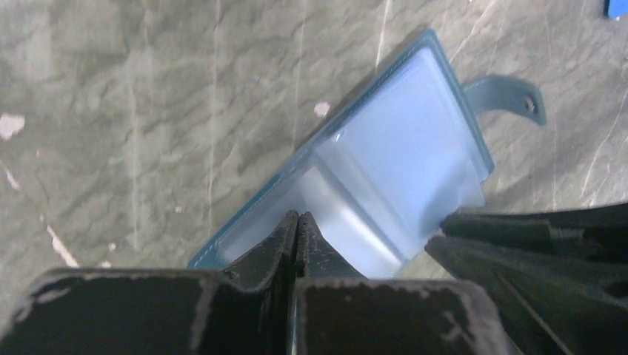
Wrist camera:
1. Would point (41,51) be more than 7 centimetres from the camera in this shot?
Yes
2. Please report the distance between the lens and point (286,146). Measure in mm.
Approximately 144 millimetres
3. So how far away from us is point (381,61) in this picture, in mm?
Approximately 150 millimetres
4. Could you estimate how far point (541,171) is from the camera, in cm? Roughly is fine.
Approximately 23 centimetres
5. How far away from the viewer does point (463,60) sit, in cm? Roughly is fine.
Approximately 17 centimetres
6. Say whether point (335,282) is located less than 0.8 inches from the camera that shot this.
No
